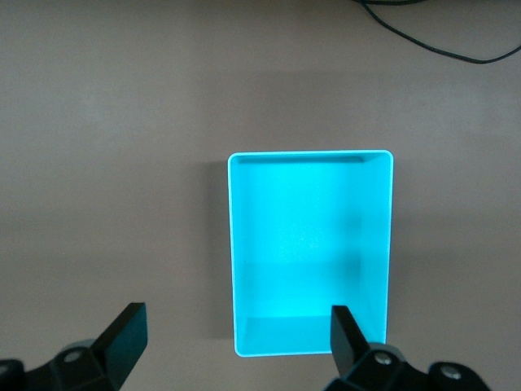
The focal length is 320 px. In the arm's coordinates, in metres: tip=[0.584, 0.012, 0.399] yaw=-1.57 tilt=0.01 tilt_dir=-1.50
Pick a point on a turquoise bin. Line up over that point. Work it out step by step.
Turquoise bin: at (310, 212)
Going straight down, the gripper lands at: (251, 205)
Gap right in the picture ≈ 0.104 m
Gap up in the picture ≈ -0.014 m
Picture right, in the arm's axes = (cos(yaw), sin(yaw)) = (cos(-1.57), sin(-1.57)) = (0.001, -1.000)
Picture up, in the arm's axes = (-sin(yaw), cos(yaw)) = (1.000, 0.001)
Move = gap right × picture right + gap up × picture up = 0.104 × (0.001, -1.000) + (-0.014) × (1.000, 0.001) = (-0.014, -0.104) m
Target = tip + move = (0.584, 0.012) + (-0.014, -0.104) = (0.570, -0.092) m
Distance to move = √((-0.014)² + (-0.104)²) = 0.105 m
Lined up before the move (within 0.02 m)? 0.105 ≥ 0.02, so no
